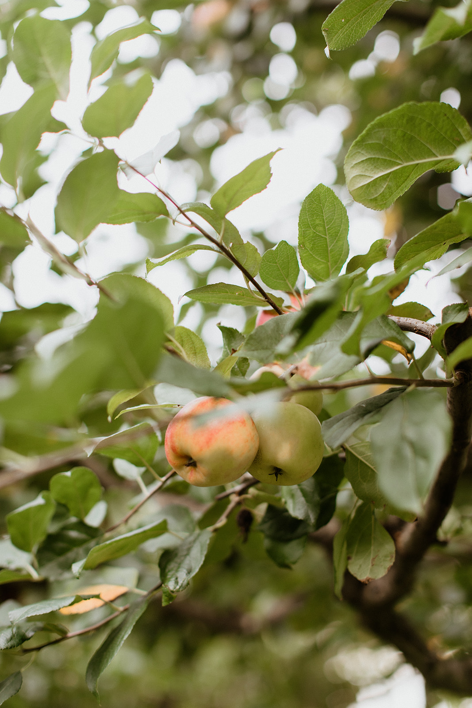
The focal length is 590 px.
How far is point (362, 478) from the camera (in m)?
0.467
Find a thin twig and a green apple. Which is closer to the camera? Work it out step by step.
Thin twig: pixel (213, 241), depth: about 44.5 cm
Green apple: pixel (211, 442), depth: about 39.5 cm
Compare the depths: 39.5 < 44.5
Answer: green apple
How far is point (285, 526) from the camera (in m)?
0.558
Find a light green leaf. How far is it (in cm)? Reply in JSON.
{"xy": [410, 447], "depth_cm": 32.1}
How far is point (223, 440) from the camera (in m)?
0.389
